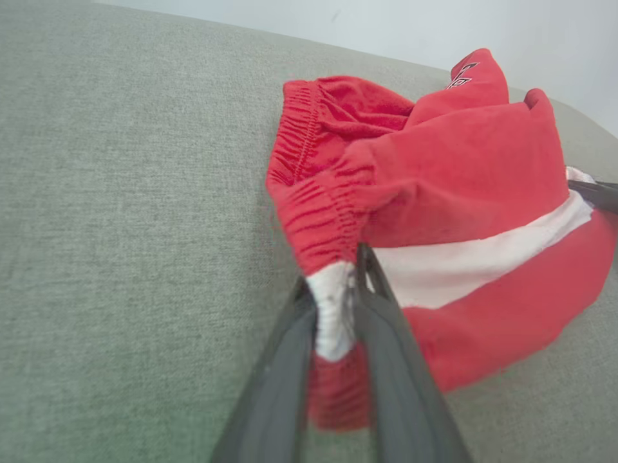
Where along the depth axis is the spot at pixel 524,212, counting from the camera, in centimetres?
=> 19.4 cm
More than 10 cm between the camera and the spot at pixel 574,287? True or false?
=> True
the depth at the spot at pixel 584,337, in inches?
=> 6.5 in
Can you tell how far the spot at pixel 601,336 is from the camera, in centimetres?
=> 16.8 cm
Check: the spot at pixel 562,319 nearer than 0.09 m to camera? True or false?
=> False
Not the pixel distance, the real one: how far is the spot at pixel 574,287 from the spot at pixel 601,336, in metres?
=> 0.033 m
